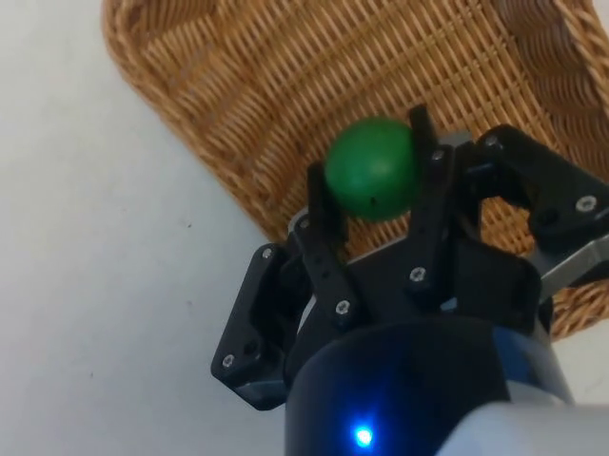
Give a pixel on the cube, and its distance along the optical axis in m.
I don't see a cube.
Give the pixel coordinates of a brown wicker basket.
(284, 85)
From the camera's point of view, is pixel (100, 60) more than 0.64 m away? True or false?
False
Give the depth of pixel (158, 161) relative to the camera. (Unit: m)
Somewhere near 0.365 m.
